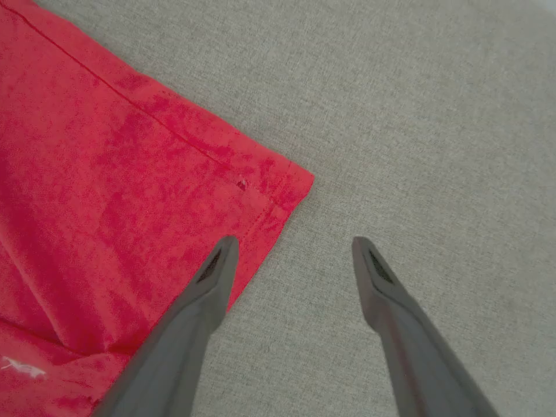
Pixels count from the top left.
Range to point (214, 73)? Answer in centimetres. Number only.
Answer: 17.0
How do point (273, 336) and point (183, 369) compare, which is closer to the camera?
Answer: point (183, 369)
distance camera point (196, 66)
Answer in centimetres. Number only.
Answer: 16.9
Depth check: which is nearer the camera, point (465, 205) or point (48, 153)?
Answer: point (48, 153)
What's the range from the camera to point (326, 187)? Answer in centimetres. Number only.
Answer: 17.4
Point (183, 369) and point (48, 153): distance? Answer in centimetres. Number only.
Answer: 15.5
